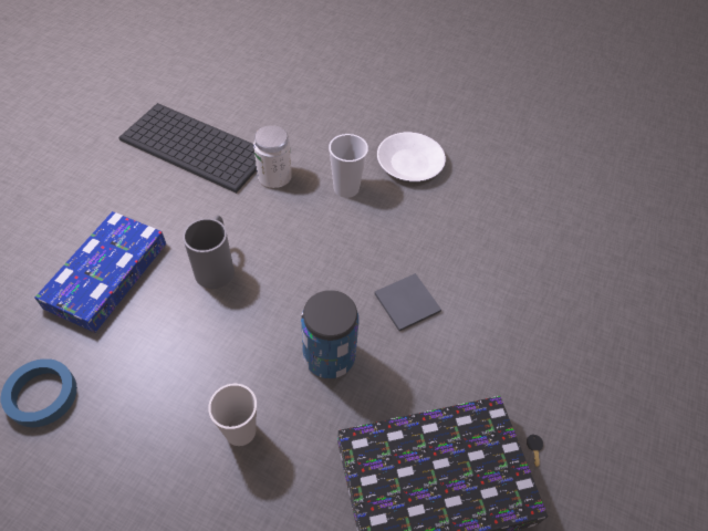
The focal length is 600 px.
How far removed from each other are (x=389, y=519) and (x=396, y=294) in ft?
1.31

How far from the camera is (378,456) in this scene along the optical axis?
2.881ft

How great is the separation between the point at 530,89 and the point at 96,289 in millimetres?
1079

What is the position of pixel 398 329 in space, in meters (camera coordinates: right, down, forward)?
(0.079, 0.112, 1.057)

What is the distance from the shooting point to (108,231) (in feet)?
3.64

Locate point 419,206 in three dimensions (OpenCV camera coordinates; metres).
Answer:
(0.134, -0.121, 1.230)

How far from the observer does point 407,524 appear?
0.82 metres

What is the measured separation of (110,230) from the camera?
43.71 inches

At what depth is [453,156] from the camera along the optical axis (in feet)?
4.32

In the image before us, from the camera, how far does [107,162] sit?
4.144ft

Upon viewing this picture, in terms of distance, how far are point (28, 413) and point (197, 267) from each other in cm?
34.1

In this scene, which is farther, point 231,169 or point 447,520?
point 231,169

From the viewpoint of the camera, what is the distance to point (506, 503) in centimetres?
84.7

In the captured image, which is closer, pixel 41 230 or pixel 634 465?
pixel 634 465

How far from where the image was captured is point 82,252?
1079 mm

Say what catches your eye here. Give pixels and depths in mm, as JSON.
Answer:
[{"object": "cup", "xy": [235, 413], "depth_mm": 939}, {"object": "plate", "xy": [410, 156], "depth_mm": 1306}, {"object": "box", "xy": [101, 271], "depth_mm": 1058}]

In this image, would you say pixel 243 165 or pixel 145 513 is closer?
pixel 145 513

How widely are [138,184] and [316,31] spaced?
64.9 centimetres
